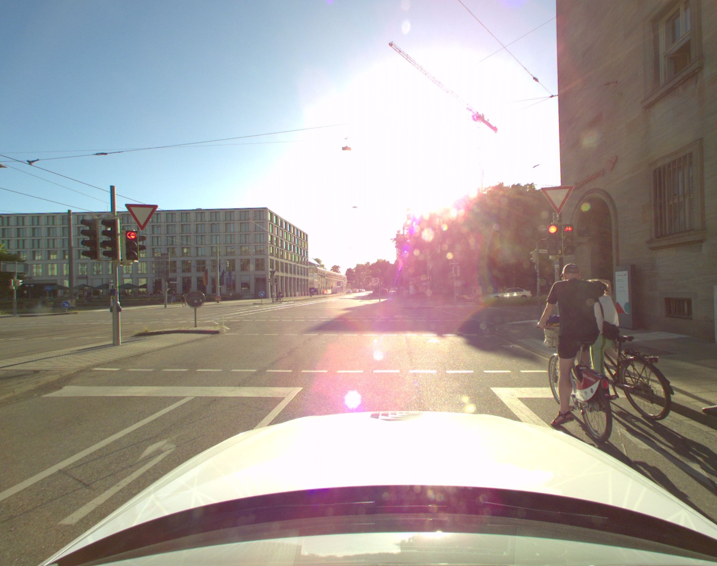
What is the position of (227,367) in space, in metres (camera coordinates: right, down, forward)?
(-2.65, 1.72, 7.01)

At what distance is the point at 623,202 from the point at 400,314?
1246 cm

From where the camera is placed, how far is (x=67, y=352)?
9.07 meters

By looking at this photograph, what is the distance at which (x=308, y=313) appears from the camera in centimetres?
2205

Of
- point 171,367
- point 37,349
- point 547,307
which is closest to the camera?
point 547,307

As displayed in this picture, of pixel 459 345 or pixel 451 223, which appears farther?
pixel 451 223

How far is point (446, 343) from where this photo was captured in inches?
360

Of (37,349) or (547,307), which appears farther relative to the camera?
(37,349)

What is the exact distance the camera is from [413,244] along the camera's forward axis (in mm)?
51295

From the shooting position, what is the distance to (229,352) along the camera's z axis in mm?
8517

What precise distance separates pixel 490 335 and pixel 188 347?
30.4ft

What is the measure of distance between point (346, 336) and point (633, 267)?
9115 mm

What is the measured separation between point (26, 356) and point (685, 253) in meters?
16.8

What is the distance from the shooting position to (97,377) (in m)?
6.42

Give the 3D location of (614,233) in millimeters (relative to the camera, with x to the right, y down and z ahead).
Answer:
(8613, -1644, 10114)

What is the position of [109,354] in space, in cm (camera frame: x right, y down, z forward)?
(-603, 172, 864)

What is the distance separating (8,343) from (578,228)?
20.9 meters

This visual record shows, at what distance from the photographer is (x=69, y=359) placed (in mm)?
8015

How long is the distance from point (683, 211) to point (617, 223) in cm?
241

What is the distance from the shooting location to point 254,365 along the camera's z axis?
7.08 metres

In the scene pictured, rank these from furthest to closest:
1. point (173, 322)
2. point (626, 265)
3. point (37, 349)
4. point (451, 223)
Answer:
point (451, 223)
point (173, 322)
point (37, 349)
point (626, 265)

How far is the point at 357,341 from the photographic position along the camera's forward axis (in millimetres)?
9936

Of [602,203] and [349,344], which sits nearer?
[349,344]
